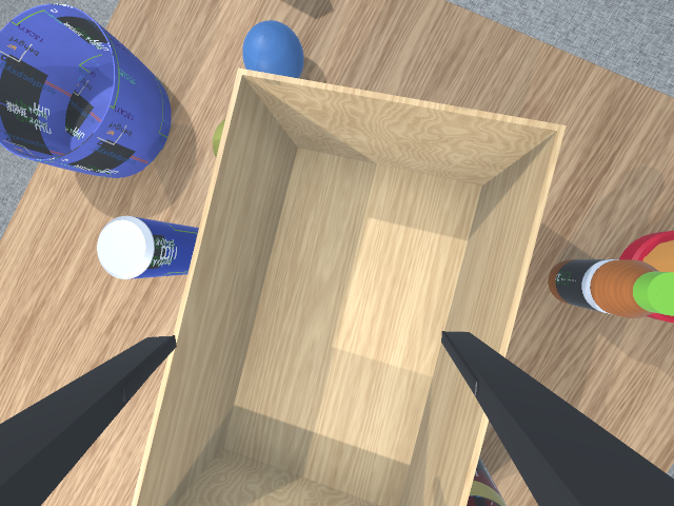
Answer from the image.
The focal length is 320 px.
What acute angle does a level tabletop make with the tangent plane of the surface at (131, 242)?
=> 0 degrees
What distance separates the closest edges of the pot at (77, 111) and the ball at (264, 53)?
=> 11.4 centimeters
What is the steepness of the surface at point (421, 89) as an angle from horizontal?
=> 0 degrees
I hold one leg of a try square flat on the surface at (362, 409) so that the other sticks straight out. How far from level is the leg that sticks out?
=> 90 degrees
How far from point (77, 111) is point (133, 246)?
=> 29.9 centimeters
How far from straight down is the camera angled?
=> 8 degrees
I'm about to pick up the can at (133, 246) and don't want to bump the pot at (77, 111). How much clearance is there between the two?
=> 10.7 centimeters
